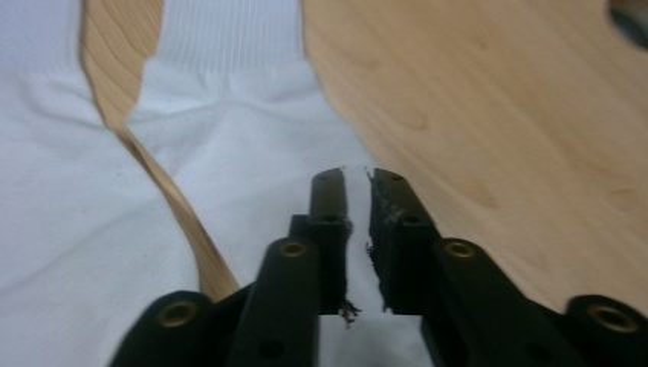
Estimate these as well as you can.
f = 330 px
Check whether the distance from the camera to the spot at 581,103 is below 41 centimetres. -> Yes.
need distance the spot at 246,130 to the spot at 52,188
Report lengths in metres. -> 0.085 metres.
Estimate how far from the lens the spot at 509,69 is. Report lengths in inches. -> 7.3 inches.
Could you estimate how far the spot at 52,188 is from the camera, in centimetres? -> 13.9 centimetres.
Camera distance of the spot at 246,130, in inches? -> 6.2 inches.
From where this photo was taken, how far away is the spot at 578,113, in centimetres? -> 18.0 centimetres.
